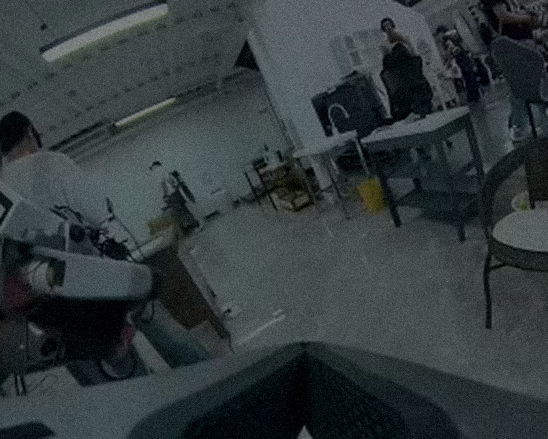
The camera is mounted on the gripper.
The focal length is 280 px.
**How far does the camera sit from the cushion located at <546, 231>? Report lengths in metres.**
0.75 m.

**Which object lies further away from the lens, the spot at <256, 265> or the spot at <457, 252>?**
The spot at <256, 265>.

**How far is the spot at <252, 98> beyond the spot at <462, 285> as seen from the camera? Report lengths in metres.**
3.97 m.

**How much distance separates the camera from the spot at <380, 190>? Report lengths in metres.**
2.60 m.

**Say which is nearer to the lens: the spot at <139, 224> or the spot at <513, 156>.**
The spot at <513, 156>.

